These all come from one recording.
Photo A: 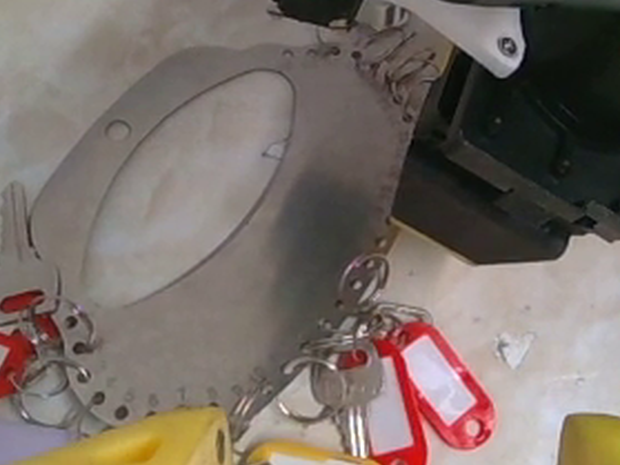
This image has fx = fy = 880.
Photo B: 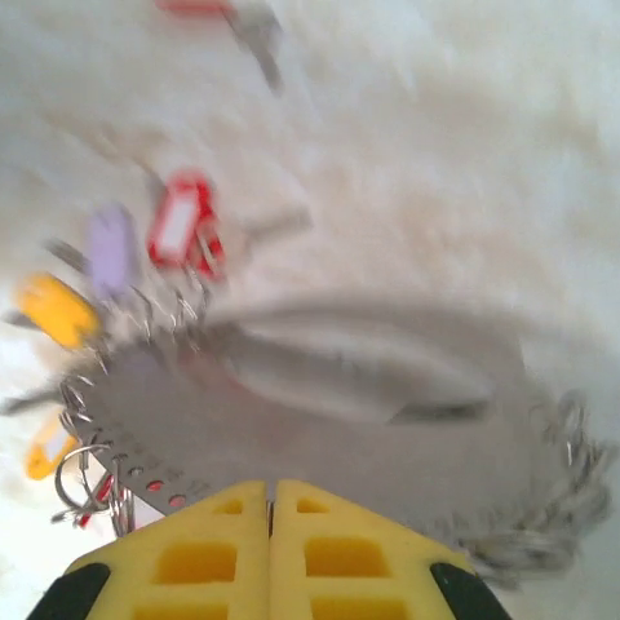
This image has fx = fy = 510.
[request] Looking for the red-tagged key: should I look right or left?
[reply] left
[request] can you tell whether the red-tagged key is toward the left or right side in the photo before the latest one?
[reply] right
